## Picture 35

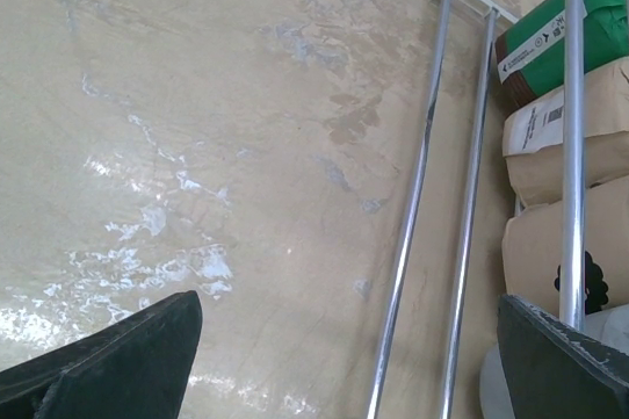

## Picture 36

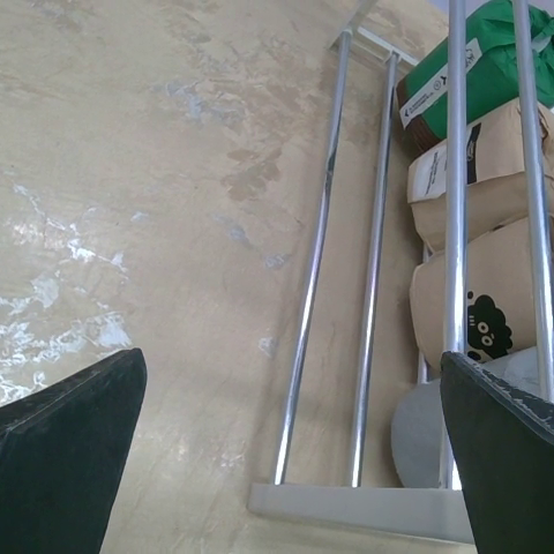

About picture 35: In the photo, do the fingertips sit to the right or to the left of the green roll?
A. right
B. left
B
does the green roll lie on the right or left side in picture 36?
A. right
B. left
A
